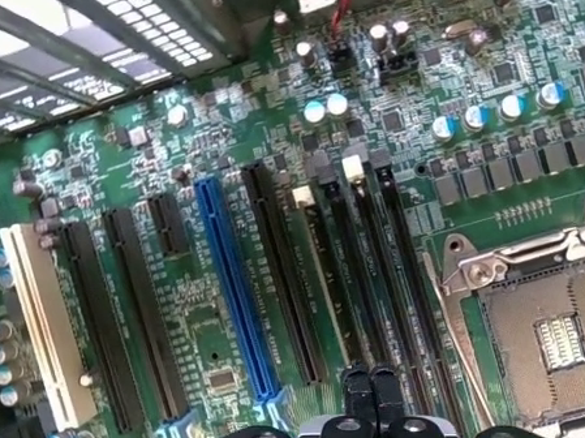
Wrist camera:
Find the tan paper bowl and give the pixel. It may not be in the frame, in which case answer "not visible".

not visible

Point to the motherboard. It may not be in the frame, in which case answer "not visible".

461,142

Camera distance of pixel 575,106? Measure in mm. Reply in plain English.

It's roughly 189 millimetres from the lens.

